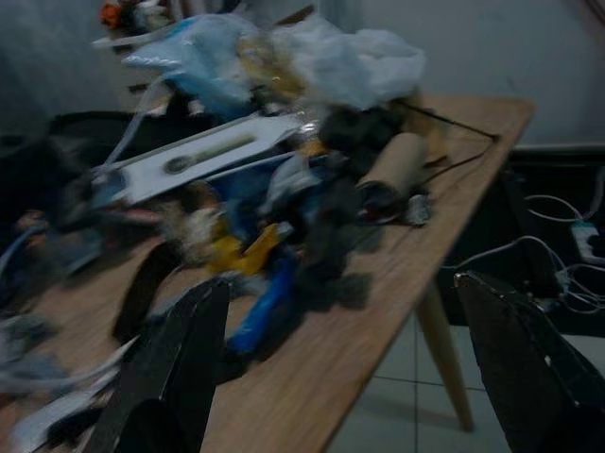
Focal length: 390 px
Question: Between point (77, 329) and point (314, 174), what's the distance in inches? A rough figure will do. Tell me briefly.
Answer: Best guess: 8in.

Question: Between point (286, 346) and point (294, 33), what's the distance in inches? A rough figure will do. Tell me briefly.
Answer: Best guess: 13in.

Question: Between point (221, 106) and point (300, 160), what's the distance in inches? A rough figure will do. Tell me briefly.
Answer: Best guess: 6in.

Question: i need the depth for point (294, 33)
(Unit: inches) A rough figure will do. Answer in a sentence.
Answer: Point (294, 33) sits about 16in away.

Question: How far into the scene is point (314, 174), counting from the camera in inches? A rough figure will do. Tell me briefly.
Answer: 13in.

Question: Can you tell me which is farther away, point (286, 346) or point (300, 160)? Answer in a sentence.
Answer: Point (300, 160) is the farther one.

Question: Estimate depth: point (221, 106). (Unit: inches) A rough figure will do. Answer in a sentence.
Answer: It's 16in away.

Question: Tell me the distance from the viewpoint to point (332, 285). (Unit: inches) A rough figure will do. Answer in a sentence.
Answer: It's about 11in away.

